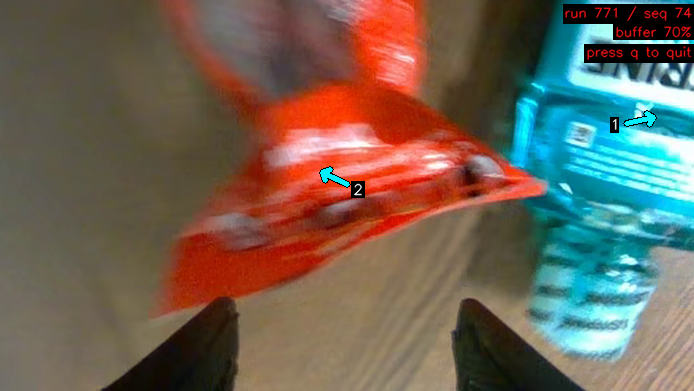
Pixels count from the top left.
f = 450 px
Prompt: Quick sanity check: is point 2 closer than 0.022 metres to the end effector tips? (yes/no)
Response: no

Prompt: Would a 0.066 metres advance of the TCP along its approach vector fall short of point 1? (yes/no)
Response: no

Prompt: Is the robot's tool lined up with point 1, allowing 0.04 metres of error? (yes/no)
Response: no

